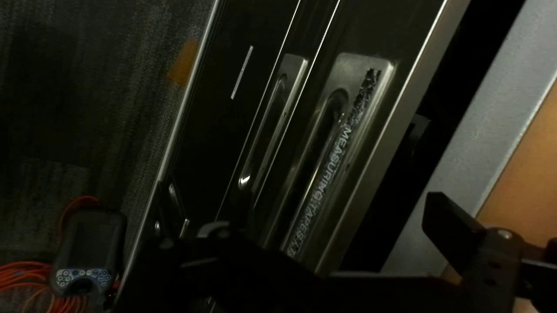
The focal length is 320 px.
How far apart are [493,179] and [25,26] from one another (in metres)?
0.976

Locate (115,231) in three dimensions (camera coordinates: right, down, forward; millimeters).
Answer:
(-524, 236, 1020)

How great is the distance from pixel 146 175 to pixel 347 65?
933 millimetres

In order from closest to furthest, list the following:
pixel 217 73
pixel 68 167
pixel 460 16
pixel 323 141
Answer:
pixel 460 16 < pixel 323 141 < pixel 217 73 < pixel 68 167

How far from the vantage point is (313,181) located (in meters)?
0.220

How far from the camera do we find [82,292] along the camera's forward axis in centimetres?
96.4

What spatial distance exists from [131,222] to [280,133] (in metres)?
0.872

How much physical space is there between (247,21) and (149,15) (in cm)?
44.0

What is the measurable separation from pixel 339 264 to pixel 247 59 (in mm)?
398

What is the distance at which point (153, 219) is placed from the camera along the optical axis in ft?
2.678

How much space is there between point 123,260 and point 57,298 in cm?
20.5

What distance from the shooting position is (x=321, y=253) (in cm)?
19.8

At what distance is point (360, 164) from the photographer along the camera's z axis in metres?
0.189

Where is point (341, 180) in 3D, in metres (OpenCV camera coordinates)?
(0.038, 0.014, 0.198)

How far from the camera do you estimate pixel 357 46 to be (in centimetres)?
22.8

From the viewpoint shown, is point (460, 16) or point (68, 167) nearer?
point (460, 16)

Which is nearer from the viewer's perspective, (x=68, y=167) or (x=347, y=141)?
(x=347, y=141)

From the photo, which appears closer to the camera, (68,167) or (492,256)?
(492,256)

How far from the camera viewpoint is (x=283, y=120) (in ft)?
1.238

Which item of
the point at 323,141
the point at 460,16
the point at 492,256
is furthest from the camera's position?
the point at 323,141

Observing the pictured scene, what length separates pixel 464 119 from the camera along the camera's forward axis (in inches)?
7.68

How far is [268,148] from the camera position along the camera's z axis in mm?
391

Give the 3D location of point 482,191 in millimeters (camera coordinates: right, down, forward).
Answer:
(112, 19, 176)
